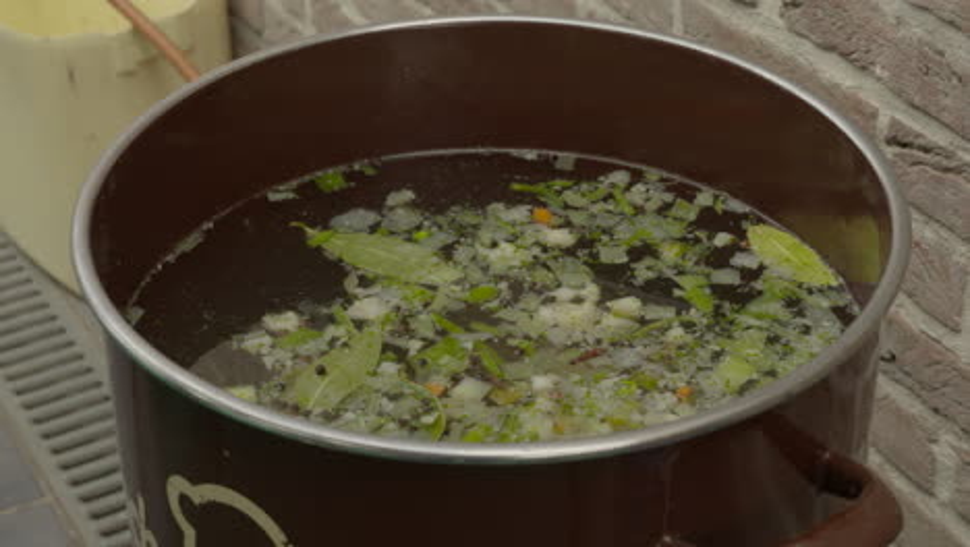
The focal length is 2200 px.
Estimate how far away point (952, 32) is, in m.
1.264
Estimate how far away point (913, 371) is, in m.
1.392
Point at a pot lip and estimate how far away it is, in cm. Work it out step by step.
Pixel: (490, 450)
Endpoints: (86, 295), (894, 295)
Size in the image = 894 − 86 = 808 px
Physical size ≈ 36.0 cm
Depth = focal length × physical size ÷ size in the image = 2200 × 36.0 ÷ 808 = 98.0 cm
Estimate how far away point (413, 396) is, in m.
1.122
